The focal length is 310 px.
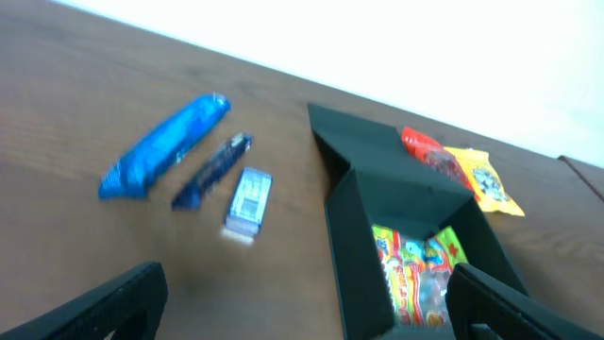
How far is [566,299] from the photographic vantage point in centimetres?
47.8

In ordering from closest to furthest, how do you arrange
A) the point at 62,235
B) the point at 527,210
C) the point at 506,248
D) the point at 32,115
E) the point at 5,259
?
1. the point at 5,259
2. the point at 62,235
3. the point at 32,115
4. the point at 506,248
5. the point at 527,210

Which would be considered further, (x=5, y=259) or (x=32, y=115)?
(x=32, y=115)

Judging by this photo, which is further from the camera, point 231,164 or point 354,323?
point 231,164

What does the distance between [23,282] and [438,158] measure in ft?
1.912

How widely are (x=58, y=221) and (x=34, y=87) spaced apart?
200mm

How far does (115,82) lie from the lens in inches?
16.73

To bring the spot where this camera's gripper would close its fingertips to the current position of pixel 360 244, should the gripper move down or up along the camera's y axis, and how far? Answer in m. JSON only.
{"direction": "down", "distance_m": 0.043}

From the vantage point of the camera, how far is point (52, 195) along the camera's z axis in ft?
0.960

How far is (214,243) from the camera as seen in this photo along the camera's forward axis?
32.3 cm

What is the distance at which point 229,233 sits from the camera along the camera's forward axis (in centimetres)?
33.7

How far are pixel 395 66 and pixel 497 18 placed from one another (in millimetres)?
214

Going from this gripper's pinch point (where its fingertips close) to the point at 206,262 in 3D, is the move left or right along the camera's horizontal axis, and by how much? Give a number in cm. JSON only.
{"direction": "left", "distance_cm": 9.7}

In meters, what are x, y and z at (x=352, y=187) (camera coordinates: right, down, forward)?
(0.056, 0.020, 0.356)

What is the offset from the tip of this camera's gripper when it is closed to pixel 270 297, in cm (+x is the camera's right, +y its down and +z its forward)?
(-3.3, 9.4, 21.1)

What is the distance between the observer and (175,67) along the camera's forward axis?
1.640 ft

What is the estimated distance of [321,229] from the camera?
388mm

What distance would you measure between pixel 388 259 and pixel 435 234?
0.411 feet

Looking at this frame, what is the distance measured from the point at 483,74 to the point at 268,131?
0.538m

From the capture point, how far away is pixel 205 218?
337mm

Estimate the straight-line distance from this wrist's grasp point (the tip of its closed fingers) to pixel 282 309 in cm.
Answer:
23.3

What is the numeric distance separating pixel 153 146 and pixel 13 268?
0.152 meters

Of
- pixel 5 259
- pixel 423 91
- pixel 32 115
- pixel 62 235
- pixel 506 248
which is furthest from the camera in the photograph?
pixel 423 91

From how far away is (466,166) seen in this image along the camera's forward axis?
0.602 m

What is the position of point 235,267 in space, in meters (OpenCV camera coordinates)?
(-0.070, 0.100, 0.313)

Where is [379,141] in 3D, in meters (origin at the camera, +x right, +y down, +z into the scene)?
(0.144, -0.055, 0.582)

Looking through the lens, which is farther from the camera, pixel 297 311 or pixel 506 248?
pixel 506 248
